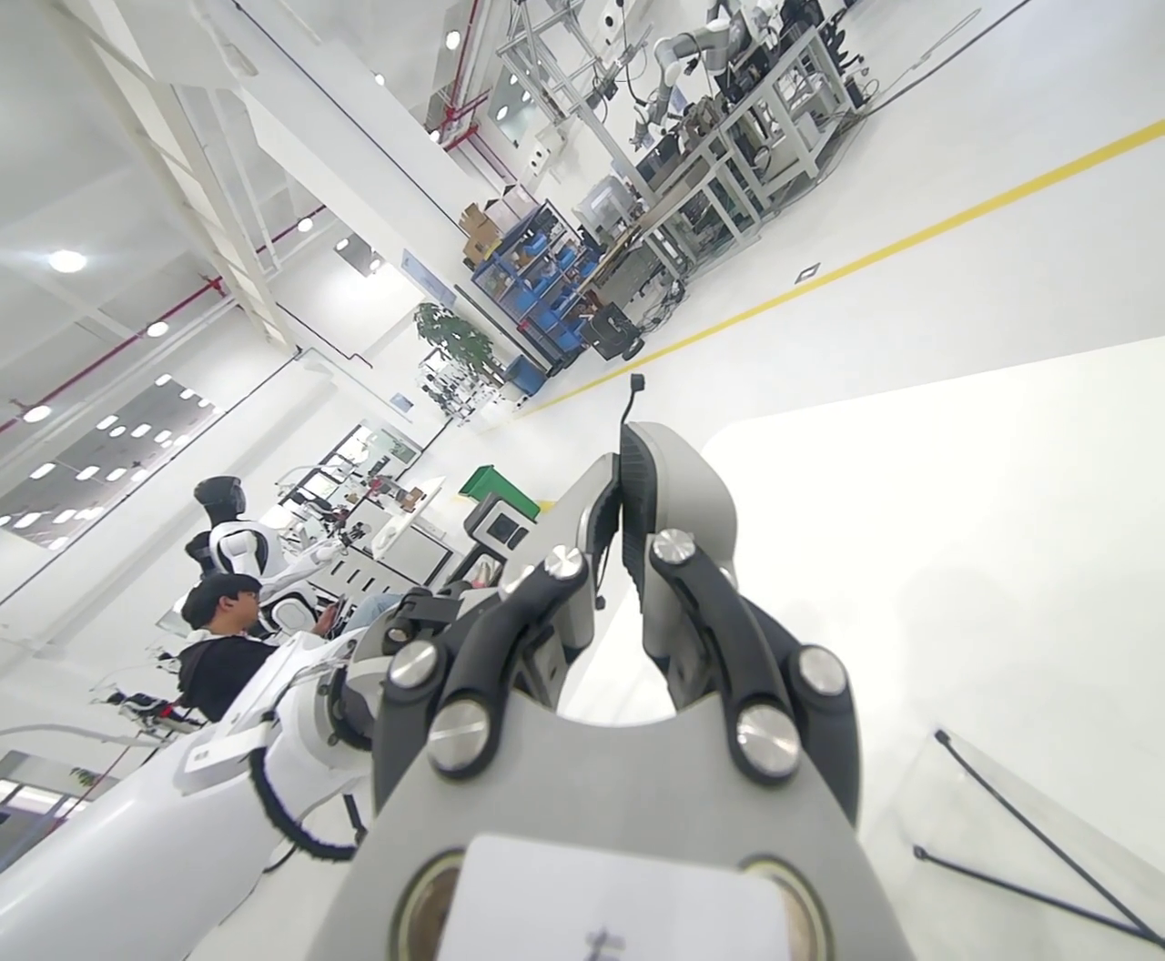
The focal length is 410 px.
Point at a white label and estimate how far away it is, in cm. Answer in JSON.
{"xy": [528, 899], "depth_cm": 4.3}
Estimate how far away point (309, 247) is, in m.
5.695
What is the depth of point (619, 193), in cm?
377.9
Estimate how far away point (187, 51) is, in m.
3.124
